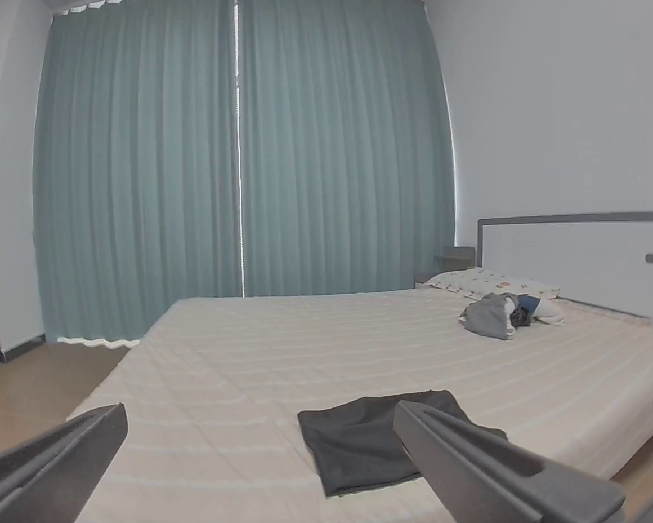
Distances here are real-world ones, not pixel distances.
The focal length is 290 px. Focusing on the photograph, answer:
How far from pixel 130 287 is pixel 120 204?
60.0 centimetres

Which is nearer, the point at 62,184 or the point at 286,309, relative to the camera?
the point at 286,309

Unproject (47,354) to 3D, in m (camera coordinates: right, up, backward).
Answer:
(-1.894, -0.664, -1.366)

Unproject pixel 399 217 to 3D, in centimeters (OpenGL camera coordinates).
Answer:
(55.8, 32.5, -221.8)

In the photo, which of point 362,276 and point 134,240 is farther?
point 362,276

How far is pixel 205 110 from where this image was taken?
5.837 ft

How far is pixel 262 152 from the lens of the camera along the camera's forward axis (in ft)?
6.276

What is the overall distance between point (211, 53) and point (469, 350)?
92.23 inches

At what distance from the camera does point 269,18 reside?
183.1cm

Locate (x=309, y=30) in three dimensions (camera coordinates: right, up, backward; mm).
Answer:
(-42, 1788, -1922)

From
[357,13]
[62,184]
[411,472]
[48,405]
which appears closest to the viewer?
[411,472]

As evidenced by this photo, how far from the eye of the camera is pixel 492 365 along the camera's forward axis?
75.7cm

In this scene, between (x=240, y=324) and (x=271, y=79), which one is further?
(x=271, y=79)

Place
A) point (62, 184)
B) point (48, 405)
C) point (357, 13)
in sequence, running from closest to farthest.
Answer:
point (48, 405), point (62, 184), point (357, 13)

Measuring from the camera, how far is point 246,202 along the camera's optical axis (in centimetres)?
191.6

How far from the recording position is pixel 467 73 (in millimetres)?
1940

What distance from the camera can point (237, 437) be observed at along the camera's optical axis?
1.422 feet

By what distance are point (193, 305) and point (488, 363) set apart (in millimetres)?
1302

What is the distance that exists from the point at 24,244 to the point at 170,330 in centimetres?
167.7

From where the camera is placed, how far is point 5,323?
1.169 metres

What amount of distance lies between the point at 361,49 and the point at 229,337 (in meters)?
2.306

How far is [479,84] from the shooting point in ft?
6.072

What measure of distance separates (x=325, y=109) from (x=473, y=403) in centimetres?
201.5
